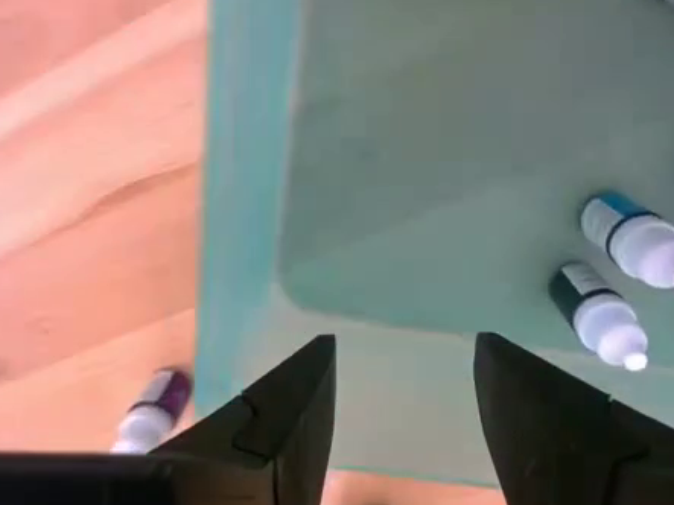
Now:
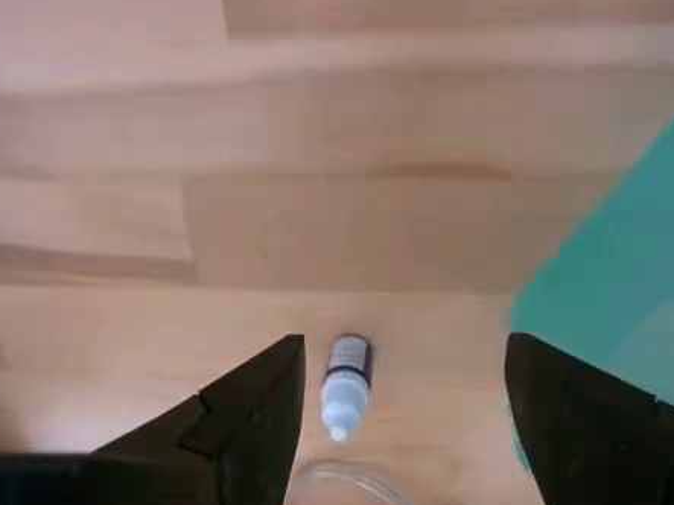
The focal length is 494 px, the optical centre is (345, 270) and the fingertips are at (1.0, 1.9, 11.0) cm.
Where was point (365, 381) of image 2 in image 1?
[167, 412]
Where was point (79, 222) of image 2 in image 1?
out of view
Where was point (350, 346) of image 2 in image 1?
[154, 380]
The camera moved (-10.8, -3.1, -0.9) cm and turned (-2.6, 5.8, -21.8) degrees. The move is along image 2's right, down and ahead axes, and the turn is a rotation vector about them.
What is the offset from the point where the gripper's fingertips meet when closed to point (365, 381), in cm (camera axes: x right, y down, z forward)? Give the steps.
Match in image 1: (167, 412)
Lens distortion: small
Corrected for the turn = (167, 412) rotated by (2.6, -5.8, 21.8) degrees = (73, 306)
Disparity in x = 73 - 365 = -292 px
Pixels from centre = 73 - 345 = -272 px
Depth = (focal length * move right - pixels from centre * move ahead) / disparity = (494 * (-10.8) - (-272) * (-0.9)) / (-292) = (-5335.2 - 244.8) / (-292) = -5580 / (-292) = 19.1 cm
Right of the camera = (x - centre x) * depth / focal length = (365 - 345) * 19.1 / 494 = 0.8 cm
Down from the camera = (y - centre y) * depth / focal length = (381 - 270) * 19.1 / 494 = 4.3 cm
Offset = (right, down, depth) - fingertips = (0.8, 4.3, 19.1) - (1.0, 1.9, 11.0) = (-0.2, 2.4, 8.1) cm
Between the fingers? no
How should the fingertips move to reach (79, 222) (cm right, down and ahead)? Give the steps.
Match in image 1: out of view, so can't triangulate
Depth by eye ≈ 19.7 cm
Right of the camera = (x - centre x) * depth / focal length = (79 - 345) * 19.7 / 494 = -10.6 cm
Down from the camera = (y - centre y) * depth / focal length = (222 - 270) * 19.7 / 494 = -1.9 cm
Offset = (right, down, depth) - fingertips = (-10.6, -1.9, 19.7) - (1.0, 1.9, 11.0) = (-11.6, -3.8, 8.7) cm
Between the fingers? no
